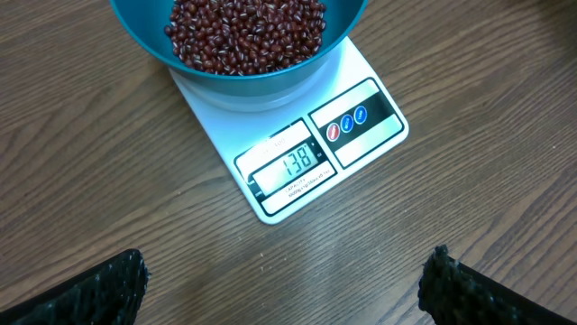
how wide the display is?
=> About 2.0 cm
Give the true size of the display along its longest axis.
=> About 5.1 cm
